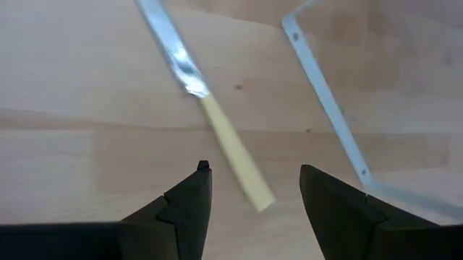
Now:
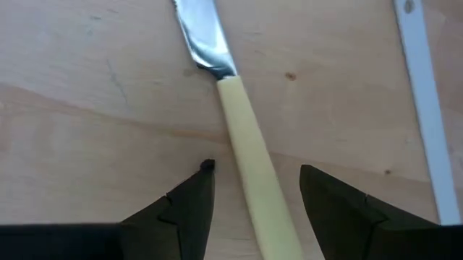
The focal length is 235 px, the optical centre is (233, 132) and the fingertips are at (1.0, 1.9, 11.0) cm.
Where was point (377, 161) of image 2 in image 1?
[300, 125]
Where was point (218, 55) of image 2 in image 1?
[198, 85]
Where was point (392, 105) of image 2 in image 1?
[301, 93]
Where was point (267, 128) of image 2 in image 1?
[234, 117]
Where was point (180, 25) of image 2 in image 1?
[174, 71]
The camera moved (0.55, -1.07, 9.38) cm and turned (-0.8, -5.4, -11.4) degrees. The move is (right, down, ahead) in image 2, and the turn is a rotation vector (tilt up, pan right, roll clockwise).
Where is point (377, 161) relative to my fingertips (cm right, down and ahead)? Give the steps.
Same point in image 1: (300, 125)
Lens distortion: small
Corrected for the turn = (300, 125) rotated by (0.8, 5.4, 11.4) degrees = (325, 138)
Disparity in x = 325 - 377 = -52 px
Pixels from centre = 325 - 233 = 92 px
Depth = (focal length * move right - pixels from centre * move ahead) / disparity = (235 * 0.55 - 92 * 9.38) / (-52) = (129.25 - 862.96) / (-52) = -733.71 / (-52) = 14.1 cm
Right of the camera: about 8.8 cm
Down from the camera: about 1.8 cm
Offset = (right, down, depth) - fingertips = (8.8, 1.8, 14.1) - (1.0, 1.9, 11.0) = (7.8, -0.1, 3.1) cm
Between the fingers? no
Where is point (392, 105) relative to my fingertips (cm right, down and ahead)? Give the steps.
Same point in image 1: (301, 93)
Lens distortion: small
Corrected for the turn = (301, 93) rotated by (0.8, 5.4, 11.4) degrees = (333, 105)
Disparity in x = 333 - 392 = -59 px
Pixels from centre = 333 - 233 = 100 px
Depth = (focal length * move right - pixels from centre * move ahead) / disparity = (235 * 0.55 - 100 * 9.38) / (-59) = (129.25 - 938) / (-59) = -808.75 / (-59) = 13.7 cm
Right of the camera = (x - centre x) * depth / focal length = (392 - 233) * 13.7 / 235 = 9.3 cm
Down from the camera = (y - centre y) * depth / focal length = (105 - 132) * 13.7 / 235 = -1.6 cm
Offset = (right, down, depth) - fingertips = (9.3, -1.6, 13.7) - (1.0, 1.9, 11.0) = (8.3, -3.5, 2.7) cm
Between the fingers? no
